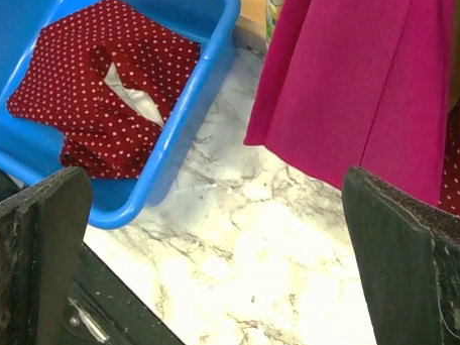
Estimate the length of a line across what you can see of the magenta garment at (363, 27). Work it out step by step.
True size ≈ 9.3 cm
Endpoints: (280, 16), (449, 40)
Size in pixels = √((449 - 280)² + (40 - 16)²) = 171 px
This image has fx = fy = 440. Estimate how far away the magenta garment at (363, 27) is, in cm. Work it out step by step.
Depth = focal length × true size / size in pixels = 440 × 9.3 / 171 = 23.9 cm
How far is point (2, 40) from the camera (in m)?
0.66
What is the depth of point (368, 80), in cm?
23.2
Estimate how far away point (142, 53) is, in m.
0.52
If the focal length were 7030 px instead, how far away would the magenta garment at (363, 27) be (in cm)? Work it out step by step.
Depth = focal length × true size / size in pixels = 7030 × 9.3 / 171 = 382.3 cm
